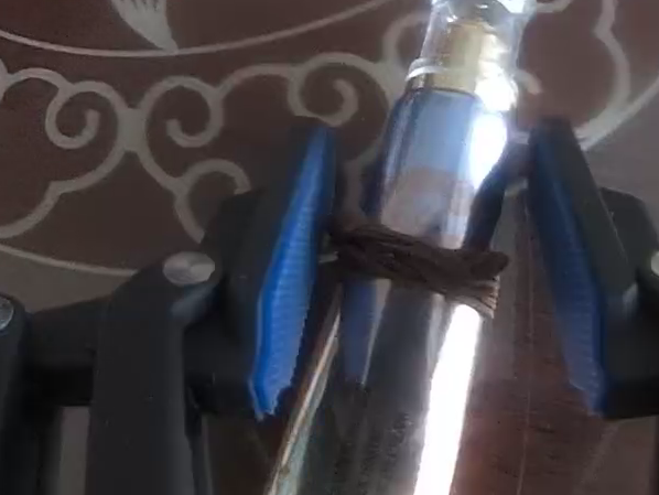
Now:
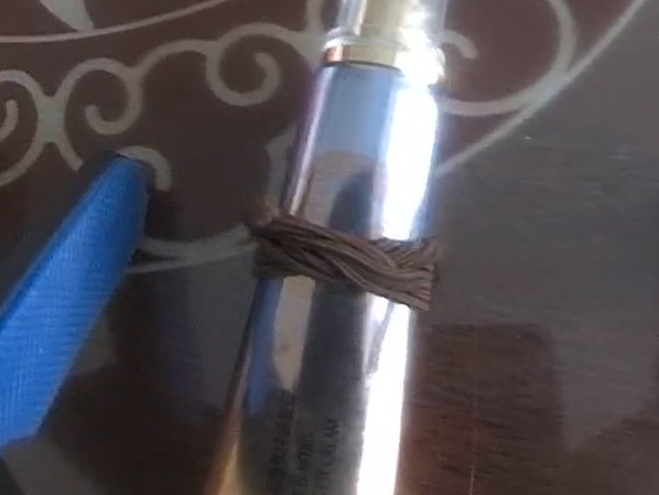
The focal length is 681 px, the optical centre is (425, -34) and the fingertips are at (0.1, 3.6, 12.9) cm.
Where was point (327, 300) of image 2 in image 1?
[404, 302]
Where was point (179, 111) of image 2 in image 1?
[257, 130]
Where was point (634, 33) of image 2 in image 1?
out of view
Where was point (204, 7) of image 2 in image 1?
[286, 34]
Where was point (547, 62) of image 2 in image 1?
[604, 99]
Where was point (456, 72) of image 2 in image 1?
[524, 104]
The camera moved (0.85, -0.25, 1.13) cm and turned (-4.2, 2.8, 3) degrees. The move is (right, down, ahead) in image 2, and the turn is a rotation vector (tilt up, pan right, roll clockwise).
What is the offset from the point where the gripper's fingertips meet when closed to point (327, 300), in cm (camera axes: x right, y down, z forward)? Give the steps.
Same point in image 1: (404, 302)
Lens distortion: too large to triangulate
Depth ≈ 8.3 cm
Right of the camera ≈ -1.3 cm
Down from the camera ≈ 4.5 cm
From the fingertips = (right, down, depth) − fingertips = (-1.3, 4.5, 8.3) − (0.1, 3.6, 12.9) = (-1.4, 0.9, -4.6) cm
Between the fingers? maybe
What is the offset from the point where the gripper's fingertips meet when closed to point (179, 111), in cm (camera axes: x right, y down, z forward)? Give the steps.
Same point in image 1: (257, 130)
Lens distortion: too large to triangulate
Depth ≈ 12.2 cm
Right of the camera ≈ -4.7 cm
Down from the camera ≈ 2.8 cm
From the fingertips = (right, down, depth) − fingertips = (-4.7, 2.8, 12.2) − (0.1, 3.6, 12.9) = (-4.8, -0.8, -0.7) cm
Between the fingers? maybe
